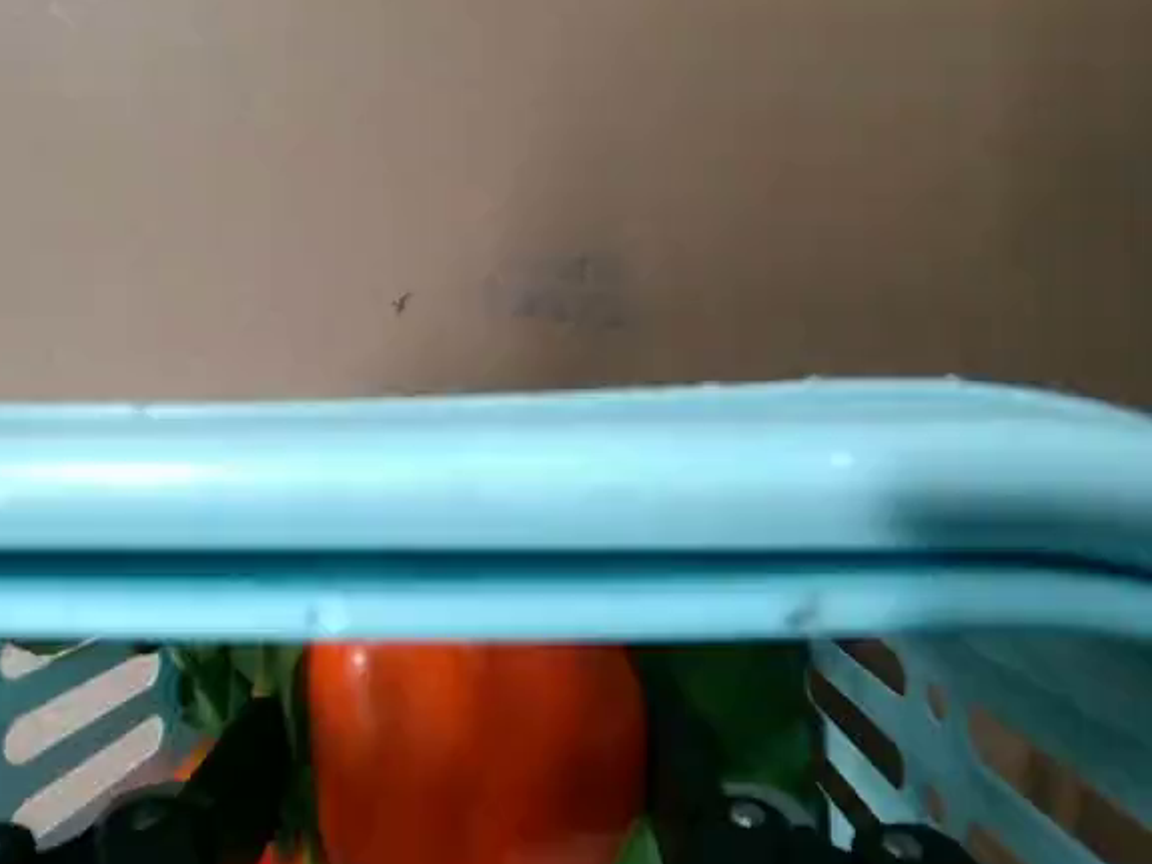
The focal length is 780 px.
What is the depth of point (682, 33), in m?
0.182
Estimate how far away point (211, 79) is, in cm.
19.3
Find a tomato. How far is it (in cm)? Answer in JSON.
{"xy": [473, 768], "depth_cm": 11.7}
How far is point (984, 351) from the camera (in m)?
0.182
